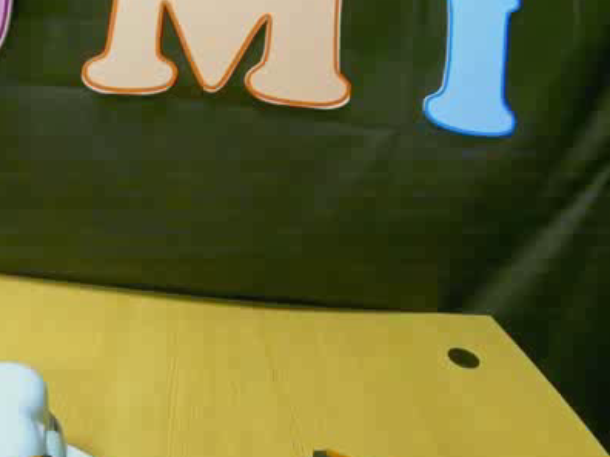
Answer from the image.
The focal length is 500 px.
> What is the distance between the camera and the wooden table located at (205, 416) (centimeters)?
Roughly 46.5 cm.
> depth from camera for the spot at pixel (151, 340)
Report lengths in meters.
0.566 m, roughly.
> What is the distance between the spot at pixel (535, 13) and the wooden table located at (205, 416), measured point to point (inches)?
Around 31.8 in.
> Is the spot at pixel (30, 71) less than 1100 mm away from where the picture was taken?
Yes.
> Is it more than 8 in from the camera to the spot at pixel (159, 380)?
Yes.
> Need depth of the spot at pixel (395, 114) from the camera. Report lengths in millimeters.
It's about 670 mm away.
